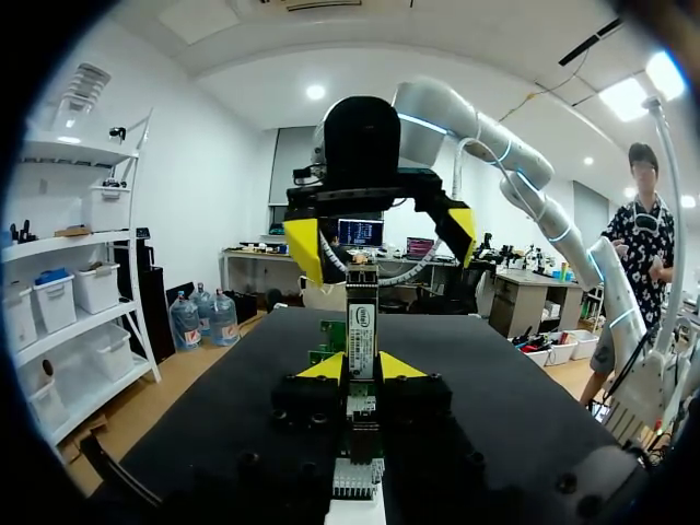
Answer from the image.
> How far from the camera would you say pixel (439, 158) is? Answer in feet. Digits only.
9.5
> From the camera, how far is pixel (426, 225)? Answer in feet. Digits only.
9.9
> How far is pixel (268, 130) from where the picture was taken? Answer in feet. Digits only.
9.9
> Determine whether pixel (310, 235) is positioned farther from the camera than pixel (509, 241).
Nope.
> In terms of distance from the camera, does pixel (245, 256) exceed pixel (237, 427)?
Yep.
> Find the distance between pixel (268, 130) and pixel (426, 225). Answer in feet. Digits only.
9.4
